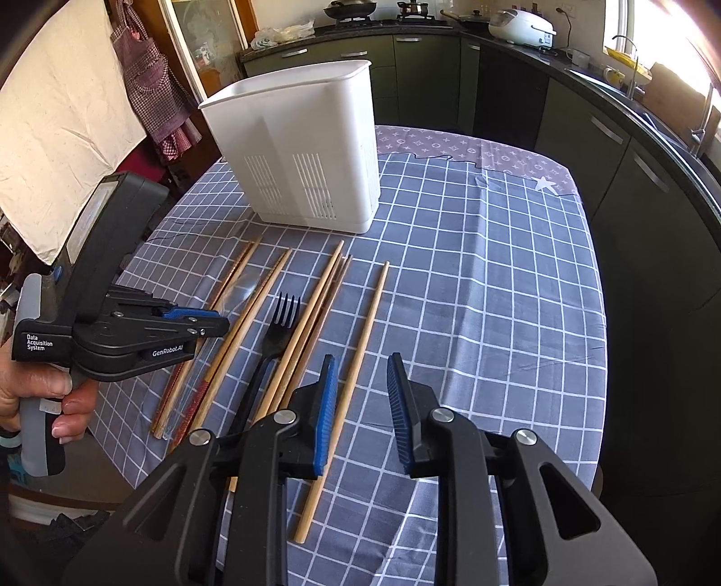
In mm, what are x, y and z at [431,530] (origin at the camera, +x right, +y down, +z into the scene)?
(50, 160, 135)

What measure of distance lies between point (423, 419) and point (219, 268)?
27.1 centimetres

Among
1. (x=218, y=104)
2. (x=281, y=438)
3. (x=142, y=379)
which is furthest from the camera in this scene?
(x=142, y=379)

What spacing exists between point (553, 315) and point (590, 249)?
0.12 m

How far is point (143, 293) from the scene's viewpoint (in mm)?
178

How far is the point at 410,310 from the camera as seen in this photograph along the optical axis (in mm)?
224

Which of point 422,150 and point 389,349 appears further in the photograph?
point 422,150

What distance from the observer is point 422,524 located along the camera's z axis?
13.9cm

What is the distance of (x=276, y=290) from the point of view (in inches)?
9.90

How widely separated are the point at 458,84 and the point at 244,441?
1.95 m

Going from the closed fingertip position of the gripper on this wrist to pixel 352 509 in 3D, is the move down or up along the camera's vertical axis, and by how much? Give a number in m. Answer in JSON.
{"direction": "down", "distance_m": 0.110}

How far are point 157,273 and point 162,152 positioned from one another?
3.838 feet

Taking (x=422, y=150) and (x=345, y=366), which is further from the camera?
(x=422, y=150)

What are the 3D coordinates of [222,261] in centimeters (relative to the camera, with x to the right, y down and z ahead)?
(-15.0, -4.0, 28.0)

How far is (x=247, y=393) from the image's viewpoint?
0.20 metres

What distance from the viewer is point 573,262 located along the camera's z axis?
0.734ft

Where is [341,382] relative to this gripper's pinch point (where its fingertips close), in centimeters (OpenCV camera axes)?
(-1.4, 2.7, 7.2)

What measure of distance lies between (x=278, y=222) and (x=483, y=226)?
22.0cm

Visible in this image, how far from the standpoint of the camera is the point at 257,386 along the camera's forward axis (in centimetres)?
20.4

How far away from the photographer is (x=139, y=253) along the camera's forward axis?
32.6 centimetres

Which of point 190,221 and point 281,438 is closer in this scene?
point 281,438

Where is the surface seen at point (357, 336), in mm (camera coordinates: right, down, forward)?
(-1, 31, 218)

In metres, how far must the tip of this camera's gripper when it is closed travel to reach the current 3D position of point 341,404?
0.07

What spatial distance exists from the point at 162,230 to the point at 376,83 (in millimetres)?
1588

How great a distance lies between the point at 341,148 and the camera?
18.3cm

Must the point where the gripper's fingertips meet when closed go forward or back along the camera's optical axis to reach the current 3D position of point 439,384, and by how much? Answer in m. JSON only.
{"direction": "forward", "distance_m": 0.060}

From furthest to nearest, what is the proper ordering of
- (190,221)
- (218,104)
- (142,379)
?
(190,221), (142,379), (218,104)
